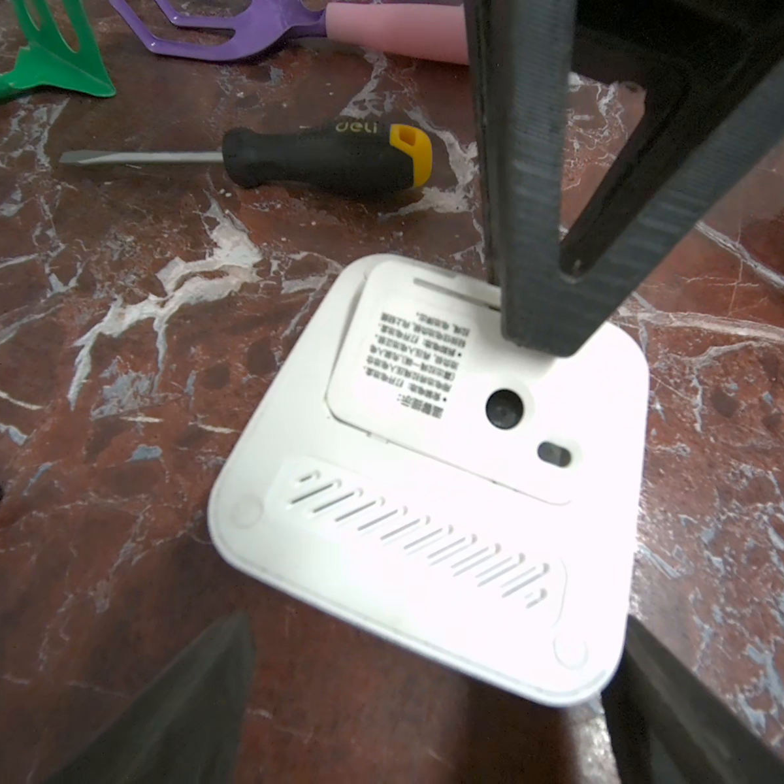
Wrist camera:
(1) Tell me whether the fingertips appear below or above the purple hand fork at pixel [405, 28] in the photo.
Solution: In the photo, the fingertips are below the purple hand fork at pixel [405, 28].
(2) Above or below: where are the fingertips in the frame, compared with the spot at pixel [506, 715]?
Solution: In the frame, the fingertips are above the spot at pixel [506, 715].
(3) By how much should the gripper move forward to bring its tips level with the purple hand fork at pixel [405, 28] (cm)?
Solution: Still 24.3 centimetres.
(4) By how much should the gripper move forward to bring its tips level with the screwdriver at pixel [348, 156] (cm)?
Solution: Still 13.7 centimetres.
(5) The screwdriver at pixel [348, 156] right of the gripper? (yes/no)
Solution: no
